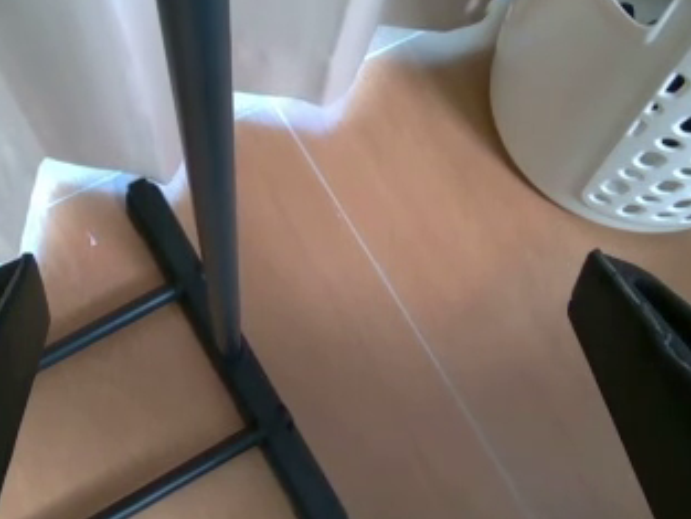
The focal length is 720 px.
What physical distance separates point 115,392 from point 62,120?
267 millimetres

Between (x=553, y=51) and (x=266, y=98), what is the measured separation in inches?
12.41

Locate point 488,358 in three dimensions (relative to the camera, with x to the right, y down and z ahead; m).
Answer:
(0.146, 0.104, 0.761)

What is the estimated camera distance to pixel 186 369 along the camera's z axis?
28.03 inches

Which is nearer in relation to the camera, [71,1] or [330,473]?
[71,1]

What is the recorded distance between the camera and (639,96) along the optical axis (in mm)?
590

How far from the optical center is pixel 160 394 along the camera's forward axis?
70.0 centimetres

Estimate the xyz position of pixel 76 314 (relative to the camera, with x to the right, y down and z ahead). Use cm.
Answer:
(-27.9, 5.7, 71.8)

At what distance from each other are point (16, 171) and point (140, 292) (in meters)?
0.17

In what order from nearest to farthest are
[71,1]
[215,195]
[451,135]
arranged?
[215,195]
[71,1]
[451,135]

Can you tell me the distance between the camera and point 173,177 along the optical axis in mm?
769

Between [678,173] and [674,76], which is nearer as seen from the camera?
[674,76]

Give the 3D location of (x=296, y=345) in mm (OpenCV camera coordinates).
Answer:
(-51, 90, 739)

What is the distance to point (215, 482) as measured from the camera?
0.68 meters

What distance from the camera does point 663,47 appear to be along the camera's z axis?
1.763ft

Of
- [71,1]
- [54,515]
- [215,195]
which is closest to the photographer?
[215,195]

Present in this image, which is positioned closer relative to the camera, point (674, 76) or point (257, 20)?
point (674, 76)

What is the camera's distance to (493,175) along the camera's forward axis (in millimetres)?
839

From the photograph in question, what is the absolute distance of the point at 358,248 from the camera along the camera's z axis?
787 mm

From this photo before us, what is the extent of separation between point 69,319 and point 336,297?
0.915 ft

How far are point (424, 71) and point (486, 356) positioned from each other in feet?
1.13

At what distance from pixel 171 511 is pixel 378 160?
17.28 inches

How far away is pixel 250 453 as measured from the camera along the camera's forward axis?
0.69 meters
